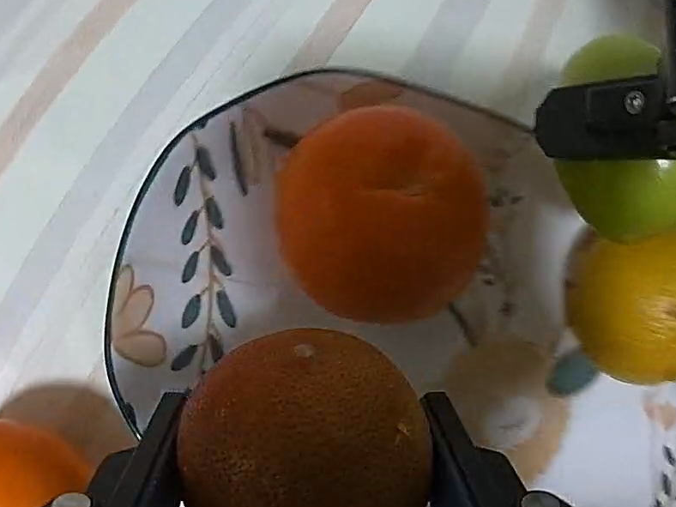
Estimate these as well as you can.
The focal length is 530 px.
Looking at the picture, what's the actual width of the orange at [381, 207] (cm)? A rough figure will do. Write numbers in words.
=> six centimetres
Depth reading at the yellow fruit at [642, 307] (cm)? A rough figure will do. Write numbers in words.
=> fifteen centimetres
